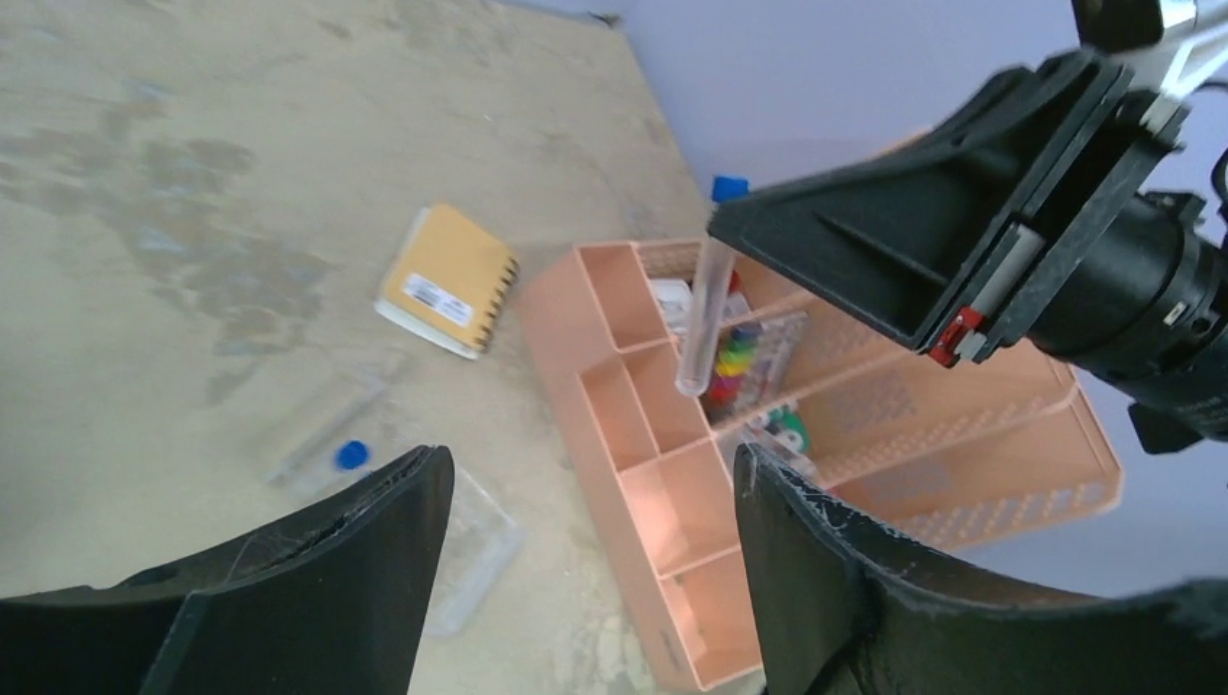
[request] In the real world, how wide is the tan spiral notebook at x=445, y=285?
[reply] Roughly 8.2 cm.
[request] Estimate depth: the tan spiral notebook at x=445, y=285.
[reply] Roughly 45.1 cm.
